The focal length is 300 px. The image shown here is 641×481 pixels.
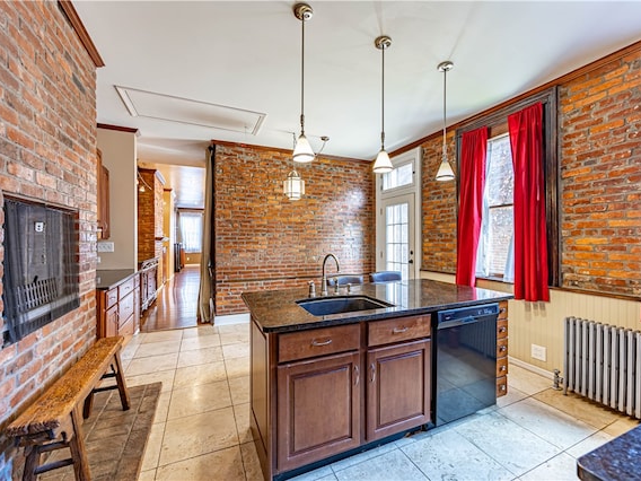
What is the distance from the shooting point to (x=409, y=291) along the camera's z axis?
8.09 ft

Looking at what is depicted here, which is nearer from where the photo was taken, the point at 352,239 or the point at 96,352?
the point at 96,352

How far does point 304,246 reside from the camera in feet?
16.9

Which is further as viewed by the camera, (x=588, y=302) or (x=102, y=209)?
(x=102, y=209)

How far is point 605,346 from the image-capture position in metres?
2.21

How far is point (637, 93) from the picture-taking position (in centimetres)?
219

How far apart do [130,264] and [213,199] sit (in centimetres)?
144

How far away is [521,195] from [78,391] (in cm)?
376

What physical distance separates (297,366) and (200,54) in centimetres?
249

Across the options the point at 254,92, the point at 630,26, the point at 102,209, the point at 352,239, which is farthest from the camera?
the point at 352,239

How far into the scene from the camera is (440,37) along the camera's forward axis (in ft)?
7.12

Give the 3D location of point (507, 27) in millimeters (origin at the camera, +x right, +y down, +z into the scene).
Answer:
(1326, -1506, 2042)

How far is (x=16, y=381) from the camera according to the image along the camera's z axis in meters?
1.41

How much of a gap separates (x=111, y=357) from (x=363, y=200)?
450 cm

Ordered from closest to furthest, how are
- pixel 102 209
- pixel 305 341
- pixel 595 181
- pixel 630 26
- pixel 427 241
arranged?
pixel 305 341 → pixel 630 26 → pixel 595 181 → pixel 102 209 → pixel 427 241

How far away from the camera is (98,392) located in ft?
7.95

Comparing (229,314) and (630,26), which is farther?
(229,314)

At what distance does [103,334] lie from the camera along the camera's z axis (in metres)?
2.95

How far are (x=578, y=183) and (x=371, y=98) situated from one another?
2110 millimetres

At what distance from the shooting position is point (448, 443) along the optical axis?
1942 mm

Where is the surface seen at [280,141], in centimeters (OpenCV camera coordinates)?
(-61, -152, 458)

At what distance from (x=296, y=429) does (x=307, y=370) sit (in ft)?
1.04

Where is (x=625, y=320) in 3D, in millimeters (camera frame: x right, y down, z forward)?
(2396, 624, 2224)
